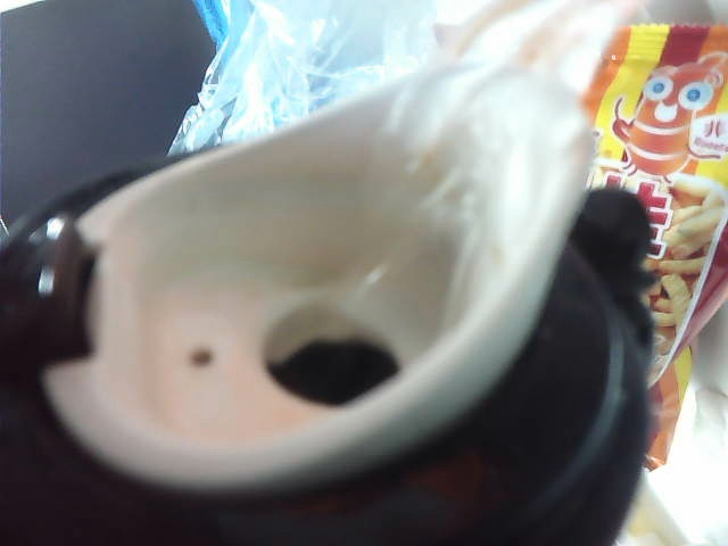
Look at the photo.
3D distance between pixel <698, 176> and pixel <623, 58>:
0.05 m.
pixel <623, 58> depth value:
0.17 m.
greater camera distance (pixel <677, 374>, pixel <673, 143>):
Pixel <677, 374>.
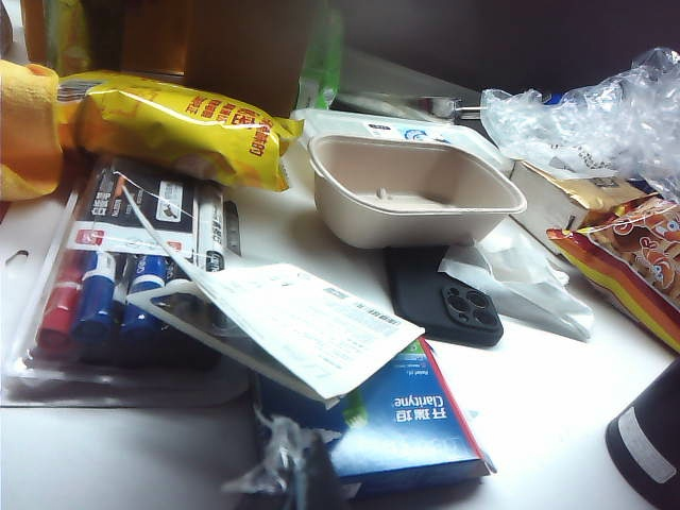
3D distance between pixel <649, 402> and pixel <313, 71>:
0.41 m.
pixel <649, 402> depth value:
0.28 m.
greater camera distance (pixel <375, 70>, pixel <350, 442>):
Pixel <375, 70>.
